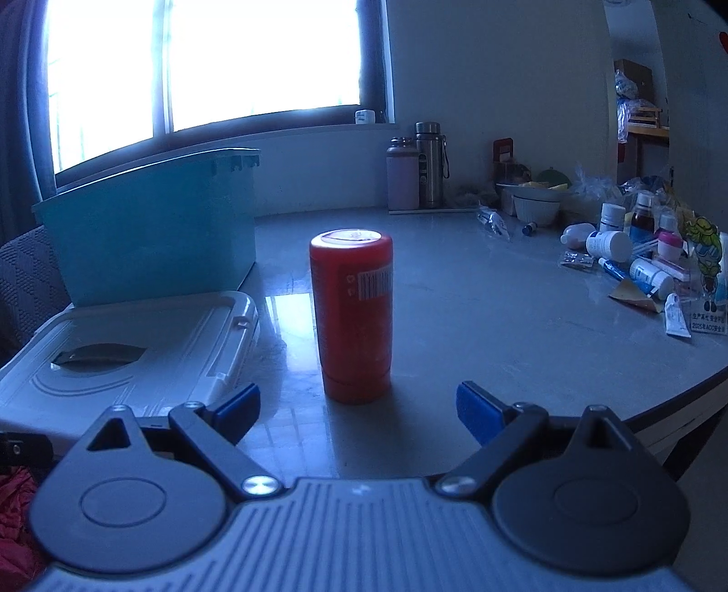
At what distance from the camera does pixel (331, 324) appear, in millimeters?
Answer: 195 millimeters.
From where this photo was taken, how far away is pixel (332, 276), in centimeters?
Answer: 18.2 centimeters.
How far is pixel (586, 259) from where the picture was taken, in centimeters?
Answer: 44.0 centimeters.
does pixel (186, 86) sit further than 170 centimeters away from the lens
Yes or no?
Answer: No.
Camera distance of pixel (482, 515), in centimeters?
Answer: 4.7 centimeters.
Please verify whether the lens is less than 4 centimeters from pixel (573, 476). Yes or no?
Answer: No.
